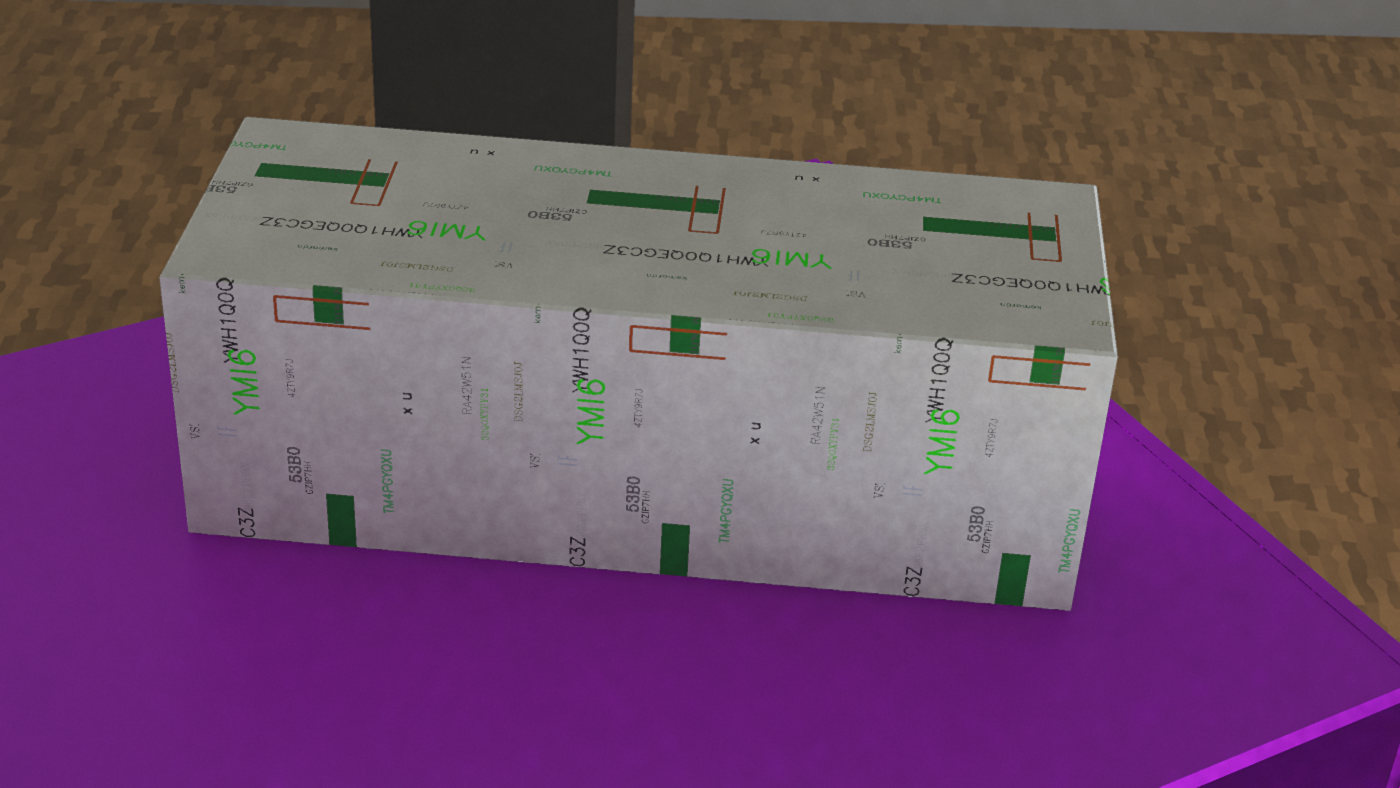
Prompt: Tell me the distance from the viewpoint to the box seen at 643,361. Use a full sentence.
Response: Looking through the camera, the box seen at 643,361 is about 0.489 m away.

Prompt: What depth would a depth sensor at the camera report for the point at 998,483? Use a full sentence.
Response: The depth of the point at 998,483 is 0.500 m.

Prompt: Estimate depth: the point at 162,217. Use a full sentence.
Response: Along the camera's viewing axis, the point at 162,217 is 2.642 m out.

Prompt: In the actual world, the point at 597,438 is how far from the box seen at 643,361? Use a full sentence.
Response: Taking depth into account, the point at 597,438 and the box seen at 643,361 are 0.024 m apart.

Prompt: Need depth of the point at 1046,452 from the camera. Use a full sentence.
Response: The image puts the point at 1046,452 at a depth of 0.494 m.

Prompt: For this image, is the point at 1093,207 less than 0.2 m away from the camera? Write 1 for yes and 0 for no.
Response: 0

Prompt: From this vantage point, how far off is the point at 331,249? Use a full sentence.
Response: The camera sees the point at 331,249 at a depth of 0.498 m.

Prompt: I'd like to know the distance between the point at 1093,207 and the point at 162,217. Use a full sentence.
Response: The distance from the point at 1093,207 to the point at 162,217 is 2.242 m.

